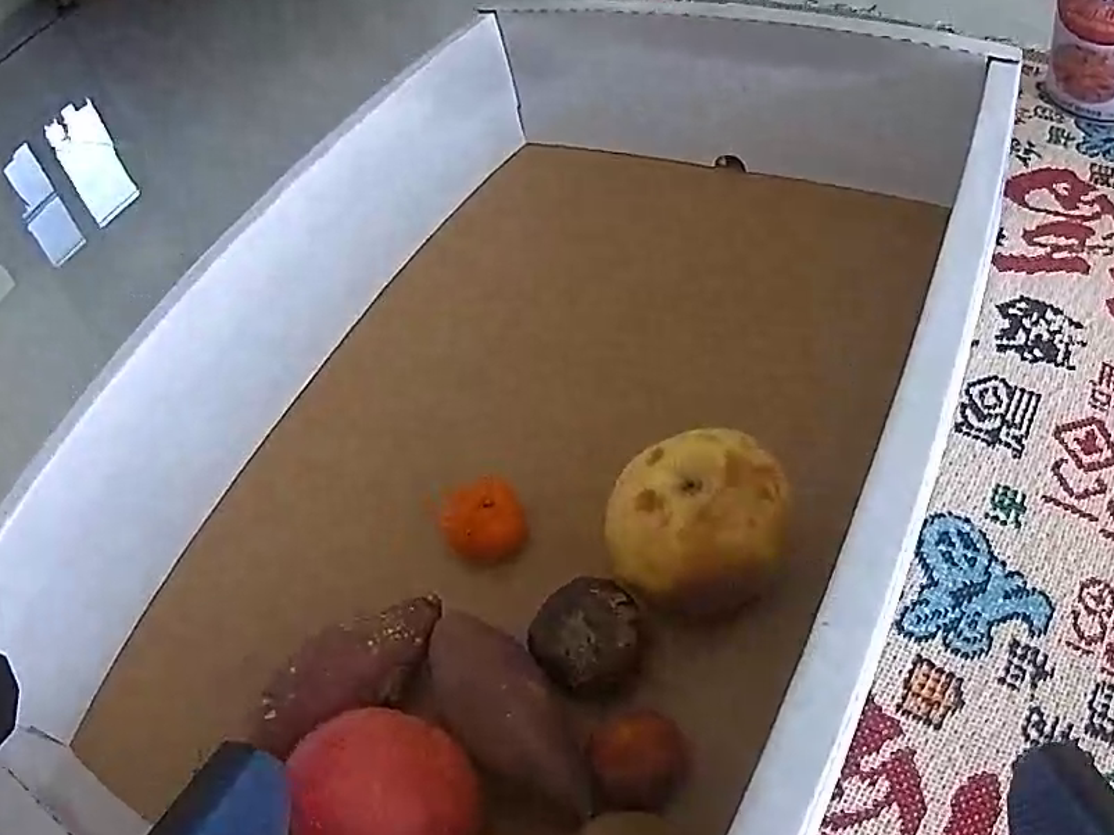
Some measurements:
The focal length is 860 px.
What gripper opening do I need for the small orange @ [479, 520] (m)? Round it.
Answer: About 0.03 m.
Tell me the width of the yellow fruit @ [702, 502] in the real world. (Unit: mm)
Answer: About 61 mm.
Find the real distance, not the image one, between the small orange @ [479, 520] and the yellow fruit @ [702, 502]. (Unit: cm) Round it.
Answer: About 10 cm.
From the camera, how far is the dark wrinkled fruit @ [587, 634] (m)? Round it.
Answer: About 0.28 m.
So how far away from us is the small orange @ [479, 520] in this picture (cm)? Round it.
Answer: About 32 cm.
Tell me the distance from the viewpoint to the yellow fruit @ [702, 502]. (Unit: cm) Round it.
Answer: About 28 cm.
